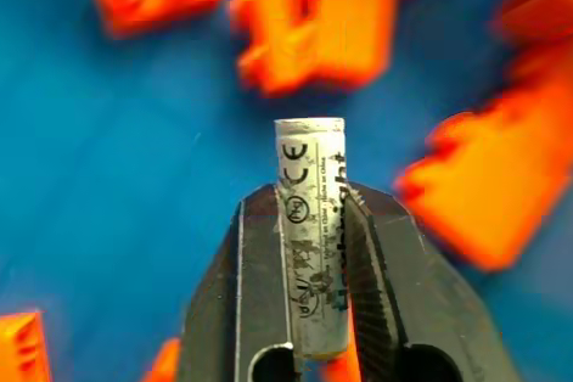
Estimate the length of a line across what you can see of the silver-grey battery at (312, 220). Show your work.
Physical span ≈ 4.7 cm
Opposite edges: (310, 118), (315, 357)
Apparent span = sqrt((315 - 310)^2 + (357 - 118)^2) = 239 px
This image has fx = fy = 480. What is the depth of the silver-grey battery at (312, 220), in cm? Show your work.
Depth = focal length * physical span / apparent span = 480 * 4.7 / 239 = 9.4 cm
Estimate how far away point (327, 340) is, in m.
0.09
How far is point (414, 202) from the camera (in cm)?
14.0
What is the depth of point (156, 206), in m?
0.14
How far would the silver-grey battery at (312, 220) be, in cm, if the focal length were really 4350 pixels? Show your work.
Depth = focal length * physical span / apparent span = 4350 * 4.7 / 239 = 85.5 cm
